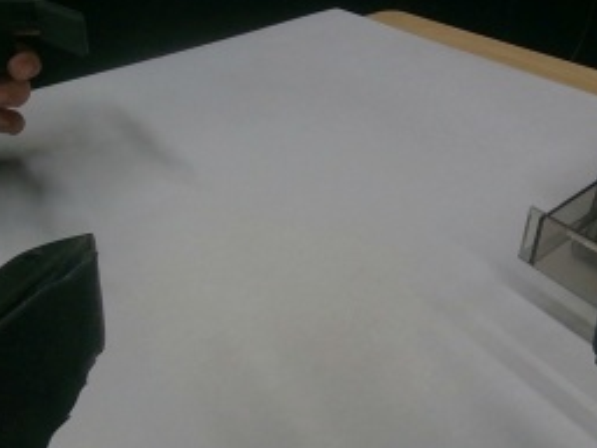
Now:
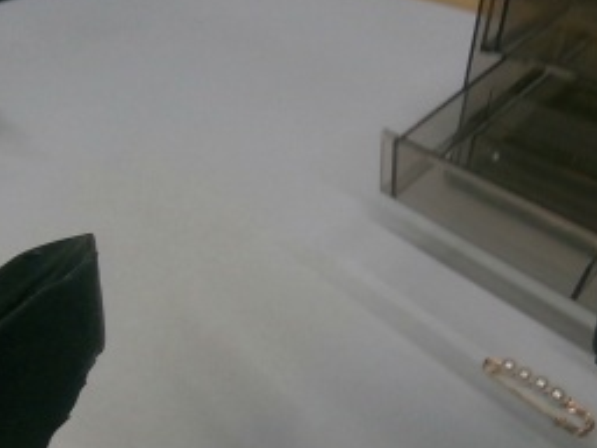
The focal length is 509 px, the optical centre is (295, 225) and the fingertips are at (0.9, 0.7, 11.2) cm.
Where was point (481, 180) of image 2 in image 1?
out of view
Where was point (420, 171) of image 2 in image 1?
[558, 243]
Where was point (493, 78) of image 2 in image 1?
out of view
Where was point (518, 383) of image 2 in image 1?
out of view
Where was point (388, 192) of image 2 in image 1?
[526, 259]
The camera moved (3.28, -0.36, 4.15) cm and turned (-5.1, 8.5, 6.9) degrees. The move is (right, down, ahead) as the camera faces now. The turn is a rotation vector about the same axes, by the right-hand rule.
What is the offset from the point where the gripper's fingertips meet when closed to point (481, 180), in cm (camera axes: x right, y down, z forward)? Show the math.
In image 1: out of view, so can't triangulate
Estimated depth ~ 16.0 cm
Right of the camera = (x - centre x) * depth / focal length = (481 - 295) * 16.0 / 509 = 5.8 cm
Down from the camera = (y - centre y) * depth / focal length = (180 - 225) * 16.0 / 509 = -1.4 cm
From the fingertips = (right, down, depth) - fingertips = (5.8, -1.4, 16.0) - (0.9, 0.7, 11.2) = (4.9, -2.1, 4.8) cm
Between the fingers? no
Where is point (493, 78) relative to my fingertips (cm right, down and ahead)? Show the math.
In image 1: out of view, so can't triangulate
Estimated depth ~ 20.6 cm
Right of the camera = (x - centre x) * depth / focal length = (493 - 295) * 20.6 / 509 = 8.0 cm
Down from the camera = (y - centre y) * depth / focal length = (78 - 225) * 20.6 / 509 = -5.9 cm
From the fingertips = (right, down, depth) - fingertips = (8.0, -5.9, 20.6) - (0.9, 0.7, 11.2) = (7.1, -6.6, 9.4) cm
Between the fingers? no
